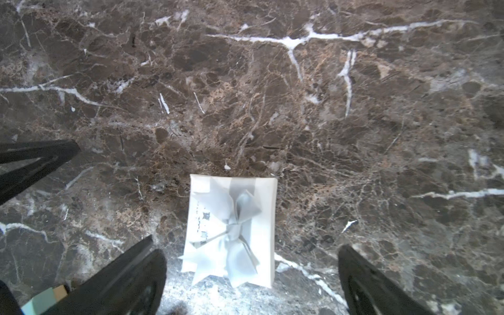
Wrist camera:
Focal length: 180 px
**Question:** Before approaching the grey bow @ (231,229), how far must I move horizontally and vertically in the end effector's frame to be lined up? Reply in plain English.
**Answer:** You'd move 0.7 inches to the left and 1.1 inches down.

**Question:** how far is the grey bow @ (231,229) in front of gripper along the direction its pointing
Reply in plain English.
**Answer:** Something like 1.7 inches.

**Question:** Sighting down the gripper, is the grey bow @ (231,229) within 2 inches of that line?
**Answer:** Yes.

